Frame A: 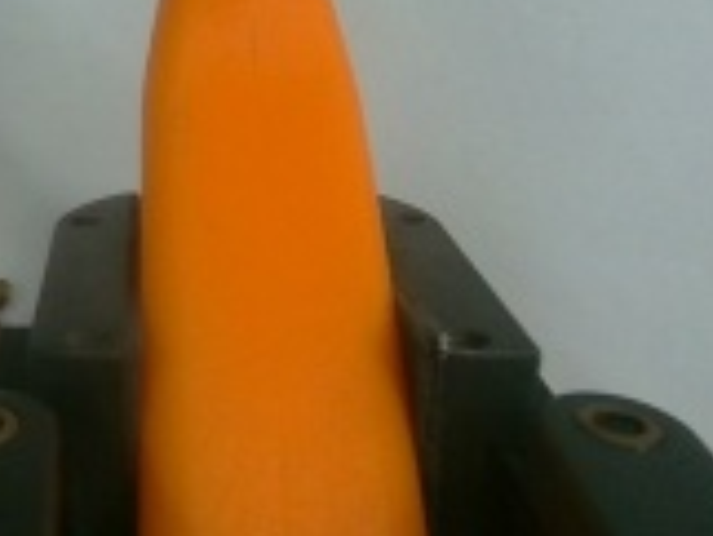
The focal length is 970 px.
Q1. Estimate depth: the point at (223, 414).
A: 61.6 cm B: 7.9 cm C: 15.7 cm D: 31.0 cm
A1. B: 7.9 cm

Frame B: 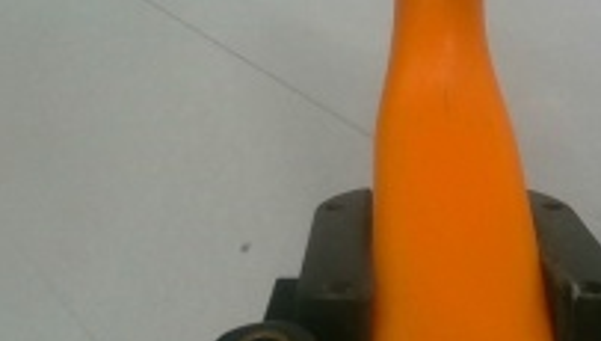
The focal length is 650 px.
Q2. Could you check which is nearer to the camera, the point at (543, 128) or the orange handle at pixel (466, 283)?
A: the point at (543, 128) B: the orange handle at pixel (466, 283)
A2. B: the orange handle at pixel (466, 283)

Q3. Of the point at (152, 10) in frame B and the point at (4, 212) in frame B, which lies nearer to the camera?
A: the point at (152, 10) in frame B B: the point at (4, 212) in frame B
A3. B: the point at (4, 212) in frame B

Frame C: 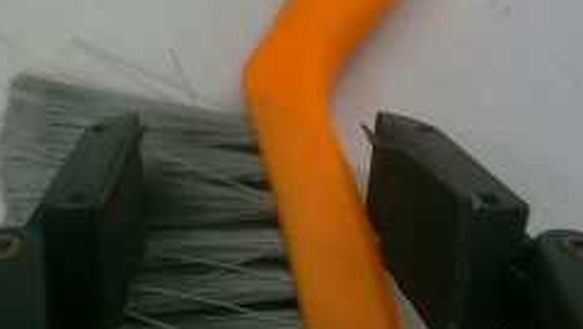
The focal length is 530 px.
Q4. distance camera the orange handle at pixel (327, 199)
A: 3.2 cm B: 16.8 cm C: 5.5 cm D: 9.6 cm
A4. D: 9.6 cm

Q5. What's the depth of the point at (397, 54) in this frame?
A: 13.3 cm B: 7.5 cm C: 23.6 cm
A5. A: 13.3 cm

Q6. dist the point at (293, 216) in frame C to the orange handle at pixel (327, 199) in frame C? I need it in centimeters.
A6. 0.7 cm.

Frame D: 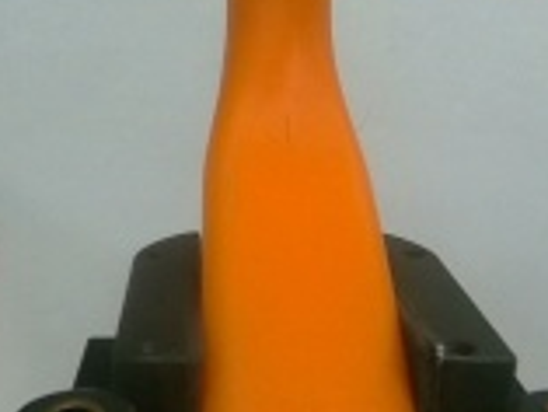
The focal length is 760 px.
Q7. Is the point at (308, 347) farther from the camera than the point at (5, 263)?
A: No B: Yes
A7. A: No

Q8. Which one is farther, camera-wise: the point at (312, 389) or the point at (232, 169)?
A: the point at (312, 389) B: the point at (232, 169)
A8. B: the point at (232, 169)

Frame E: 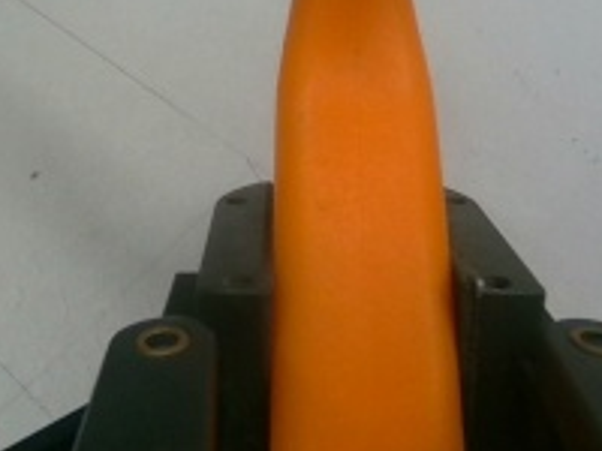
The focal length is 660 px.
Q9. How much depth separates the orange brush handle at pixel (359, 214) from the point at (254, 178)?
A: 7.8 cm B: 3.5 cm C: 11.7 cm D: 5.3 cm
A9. C: 11.7 cm

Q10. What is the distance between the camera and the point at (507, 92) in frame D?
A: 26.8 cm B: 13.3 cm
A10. A: 26.8 cm

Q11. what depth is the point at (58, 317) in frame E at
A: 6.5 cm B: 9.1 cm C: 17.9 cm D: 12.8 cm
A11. C: 17.9 cm

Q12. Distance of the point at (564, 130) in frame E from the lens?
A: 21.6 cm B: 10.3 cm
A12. A: 21.6 cm

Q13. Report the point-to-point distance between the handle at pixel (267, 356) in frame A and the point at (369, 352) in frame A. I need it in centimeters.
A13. 0.9 cm.

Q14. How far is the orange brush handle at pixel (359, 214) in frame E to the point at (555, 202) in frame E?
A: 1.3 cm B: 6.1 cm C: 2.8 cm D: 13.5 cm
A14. D: 13.5 cm

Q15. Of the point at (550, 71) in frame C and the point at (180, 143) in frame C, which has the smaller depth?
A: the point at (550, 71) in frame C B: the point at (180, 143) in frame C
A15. B: the point at (180, 143) in frame C

